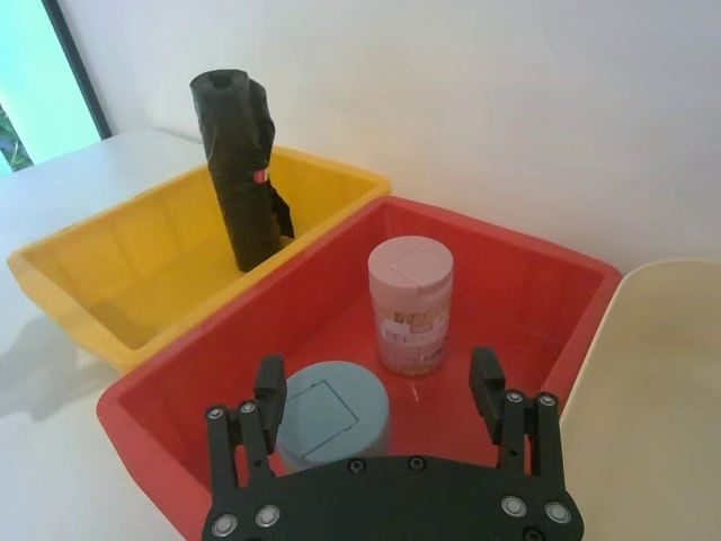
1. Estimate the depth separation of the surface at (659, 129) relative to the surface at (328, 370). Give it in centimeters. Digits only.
9.4
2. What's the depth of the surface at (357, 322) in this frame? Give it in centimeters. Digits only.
33.2
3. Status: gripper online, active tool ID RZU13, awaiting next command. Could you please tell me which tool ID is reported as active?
The active tool ID is RZU13.
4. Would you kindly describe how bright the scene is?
Brightly lit, slightly hazy
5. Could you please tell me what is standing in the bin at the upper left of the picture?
It is a roll of black plastic, which looks like a roll of bin bags.
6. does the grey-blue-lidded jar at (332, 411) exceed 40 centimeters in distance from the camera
Nope.
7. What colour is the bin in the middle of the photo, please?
Red
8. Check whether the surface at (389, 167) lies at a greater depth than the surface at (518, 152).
Yep.
